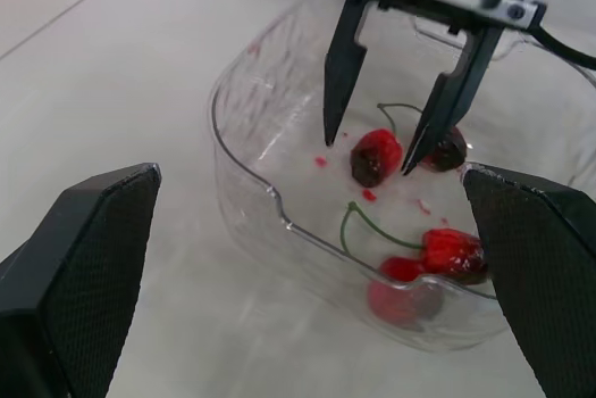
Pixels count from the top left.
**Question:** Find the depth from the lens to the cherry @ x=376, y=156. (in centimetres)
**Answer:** Approx. 23.4 cm

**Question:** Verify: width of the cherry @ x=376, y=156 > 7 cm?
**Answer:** Nope

